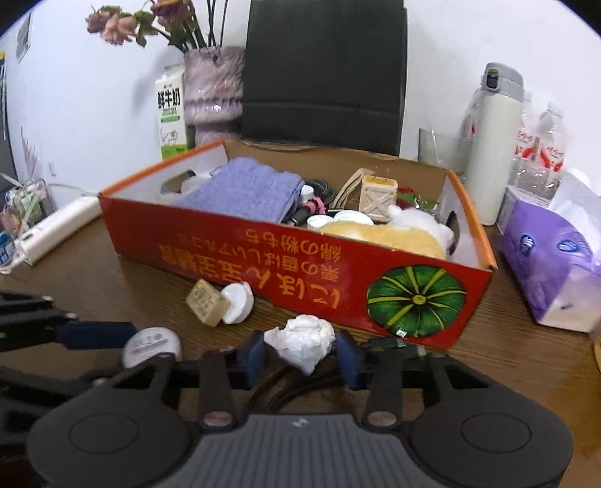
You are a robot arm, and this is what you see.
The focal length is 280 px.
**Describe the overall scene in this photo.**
A robot gripper is in the foreground at a wooden table, with a crumpled white wad between its fingers. Behind it is an open red cardboard box holding a folded cloth and various small items. Flowers in a vase, a black bag or panel, bottles and a purple tissue pack stand around the box against a pale wall.

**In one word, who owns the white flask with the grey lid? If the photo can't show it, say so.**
Unknown

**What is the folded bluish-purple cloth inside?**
The red cardboard box

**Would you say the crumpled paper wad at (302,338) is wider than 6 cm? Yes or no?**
No

